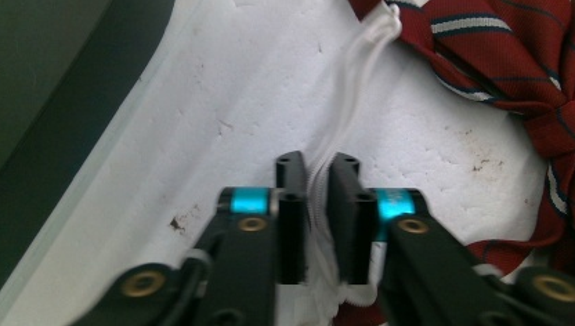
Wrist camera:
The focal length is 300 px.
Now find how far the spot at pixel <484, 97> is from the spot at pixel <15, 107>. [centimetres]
~17.5 centimetres

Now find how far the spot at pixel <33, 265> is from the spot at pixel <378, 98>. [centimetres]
~14.6 centimetres

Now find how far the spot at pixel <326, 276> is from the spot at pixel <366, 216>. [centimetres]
~3.1 centimetres

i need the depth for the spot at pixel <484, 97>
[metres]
The camera is 0.106 metres from the spot at pixel <484, 97>.

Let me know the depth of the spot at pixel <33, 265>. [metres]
Looks like 0.113 metres.

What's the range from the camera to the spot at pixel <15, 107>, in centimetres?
Maybe 11.5 centimetres.

